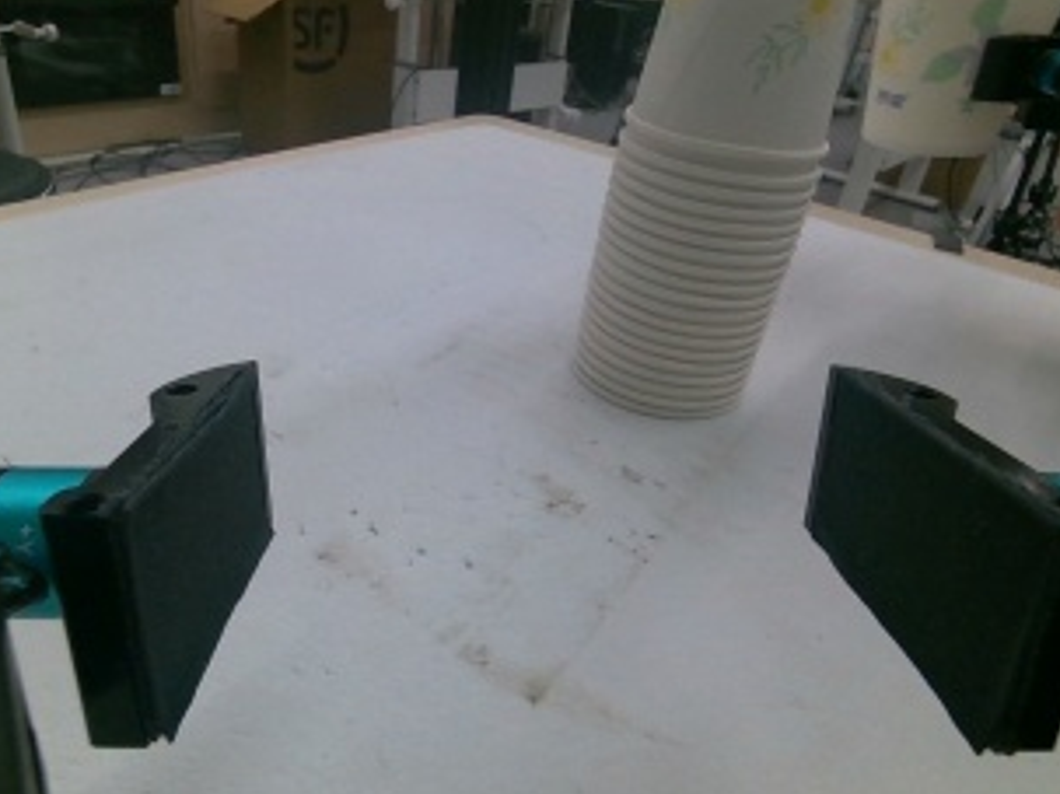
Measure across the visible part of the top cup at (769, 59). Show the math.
Physical size ≈ 6.0 cm
Opposite edges: (657, 38), (842, 73)
Size in pixels = sqrt((842 - 657)^2 + (73 - 38)^2) = 188 px
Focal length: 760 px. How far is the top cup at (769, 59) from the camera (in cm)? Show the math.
Distance from the camera = focal length * physical size / size in pixels = 760 * 6.0 / 188 = 24.3 cm
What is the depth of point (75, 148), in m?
2.422
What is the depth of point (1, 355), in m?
0.283
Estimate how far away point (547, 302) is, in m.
0.375
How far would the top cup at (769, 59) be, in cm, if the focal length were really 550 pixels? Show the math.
Distance from the camera = focal length * physical size / size in pixels = 550 * 6.0 / 188 = 17.6 cm
